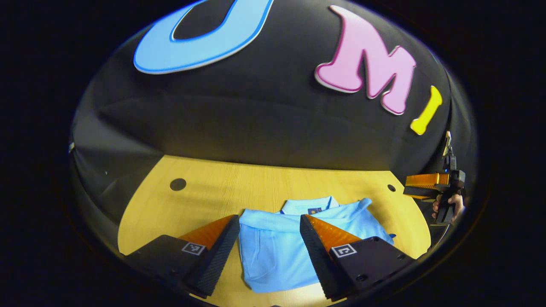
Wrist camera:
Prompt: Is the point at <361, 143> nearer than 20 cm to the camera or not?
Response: no

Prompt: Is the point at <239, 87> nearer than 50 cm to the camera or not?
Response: yes

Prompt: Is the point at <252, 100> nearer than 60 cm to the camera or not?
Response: yes

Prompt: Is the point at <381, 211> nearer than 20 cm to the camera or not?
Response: no

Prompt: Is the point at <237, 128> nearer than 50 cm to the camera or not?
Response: yes

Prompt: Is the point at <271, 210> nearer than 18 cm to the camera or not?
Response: no

